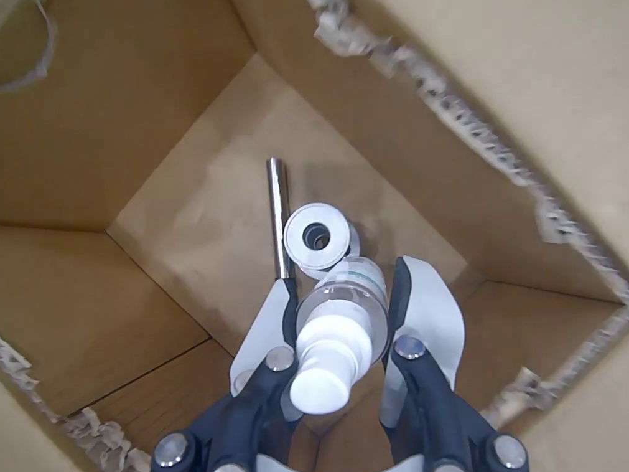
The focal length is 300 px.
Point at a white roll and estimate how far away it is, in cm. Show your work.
Pixel: (320, 235)
Edges: (290, 256), (346, 220)
Span in pixels = sqrt((346 - 290)^2 + (256 - 220)^2) = 67 px
True span ≈ 4.7 cm
Depth = focal length * true span / span in pixels = 300 * 4.7 / 67 = 21.0 cm
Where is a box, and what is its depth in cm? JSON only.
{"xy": [540, 121], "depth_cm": 10.9}
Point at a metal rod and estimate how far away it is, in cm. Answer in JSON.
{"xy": [275, 169], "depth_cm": 25.8}
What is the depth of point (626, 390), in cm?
11.3
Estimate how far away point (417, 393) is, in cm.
7.9
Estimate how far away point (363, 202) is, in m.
0.267
